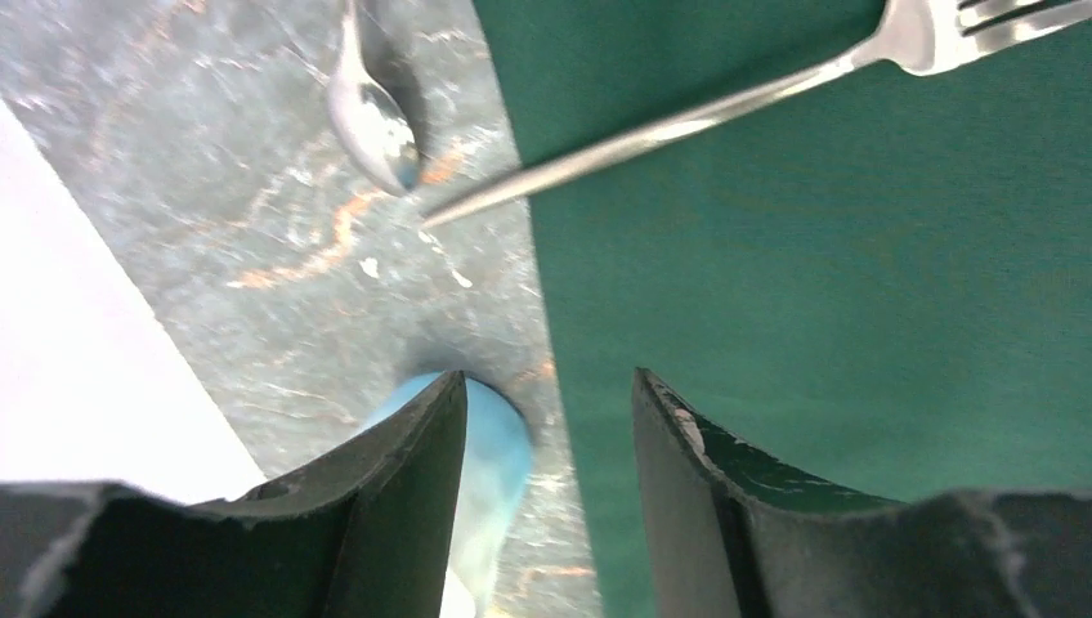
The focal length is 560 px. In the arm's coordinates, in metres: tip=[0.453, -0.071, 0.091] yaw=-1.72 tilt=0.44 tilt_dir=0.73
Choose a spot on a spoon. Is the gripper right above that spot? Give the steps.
Spoon: at (374, 131)
Going straight down, the gripper lands at: (611, 261)
Offset right in the picture ≈ -0.090 m
Offset up in the picture ≈ 0.039 m
Picture right, in the arm's axes = (cos(yaw), sin(yaw)) = (cos(-1.72), sin(-1.72)) = (-0.149, -0.989)
Picture up, in the arm's axes = (-sin(yaw), cos(yaw)) = (0.989, -0.149)
Move = offset right × picture right + offset up × picture up = -0.090 × (-0.149, -0.989) + 0.039 × (0.989, -0.149) = (0.052, 0.083) m
Target = tip + move = (0.453, -0.071) + (0.052, 0.083) = (0.505, 0.012) m
Length of the move = √(0.052² + 0.083²) = 0.098 m
Lined up (within 0.02 m)? 0.098 ≥ 0.02, so no
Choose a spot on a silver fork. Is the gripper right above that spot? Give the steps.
Silver fork: at (934, 35)
Going straight down, the gripper lands at: (611, 261)
Offset right in the picture ≈ 0.077 m
Offset up in the picture ≈ 0.078 m
Picture right, in the arm's axes = (cos(yaw), sin(yaw)) = (cos(-1.72), sin(-1.72)) = (-0.149, -0.989)
Picture up, in the arm's axes = (-sin(yaw), cos(yaw)) = (0.989, -0.149)
Move = offset right × picture right + offset up × picture up = 0.077 × (-0.149, -0.989) + 0.078 × (0.989, -0.149) = (0.066, -0.088) m
Target = tip + move = (0.453, -0.071) + (0.066, -0.088) = (0.519, -0.159) m
Length of the move = √(0.066² + (-0.088)²) = 0.110 m
Lined up (within 0.02 m)? 0.110 ≥ 0.02, so no
